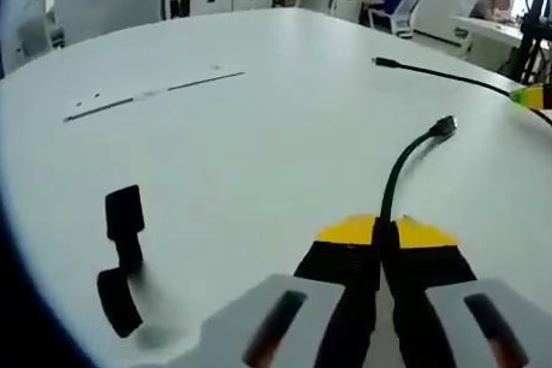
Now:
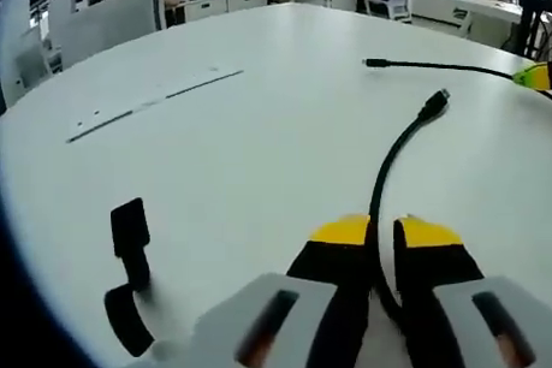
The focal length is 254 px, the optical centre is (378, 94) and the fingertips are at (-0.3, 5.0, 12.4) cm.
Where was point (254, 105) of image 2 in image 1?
[256, 106]
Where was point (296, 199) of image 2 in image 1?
[296, 199]
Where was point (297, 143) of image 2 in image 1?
[298, 147]
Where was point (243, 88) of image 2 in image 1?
[247, 88]
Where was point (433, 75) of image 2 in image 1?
[432, 91]
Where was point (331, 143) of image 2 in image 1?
[332, 149]
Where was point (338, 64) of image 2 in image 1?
[342, 73]
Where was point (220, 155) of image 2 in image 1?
[220, 152]
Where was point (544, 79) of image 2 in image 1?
[538, 99]
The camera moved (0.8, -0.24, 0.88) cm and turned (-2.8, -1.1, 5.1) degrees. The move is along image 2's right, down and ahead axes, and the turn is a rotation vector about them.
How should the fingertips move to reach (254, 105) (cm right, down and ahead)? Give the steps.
Same point in image 1: (256, 106)
Lens distortion: too large to triangulate
Depth by eye ≈ 24.1 cm
Right of the camera ≈ -12.8 cm
Down from the camera ≈ 1.1 cm
From the fingertips = (right, down, depth) - fingertips = (-12.8, 1.1, 24.1) - (-0.3, 5.0, 12.4) = (-12.5, -3.9, 11.7) cm
Between the fingers? no
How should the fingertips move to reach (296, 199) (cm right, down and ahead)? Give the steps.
Same point in image 1: (296, 199)
Lens distortion: too large to triangulate
Depth by eye ≈ 14.7 cm
Right of the camera ≈ -5.2 cm
Down from the camera ≈ 6.7 cm
From the fingertips = (right, down, depth) - fingertips = (-5.2, 6.7, 14.7) - (-0.3, 5.0, 12.4) = (-4.9, 1.7, 2.3) cm
Between the fingers? no
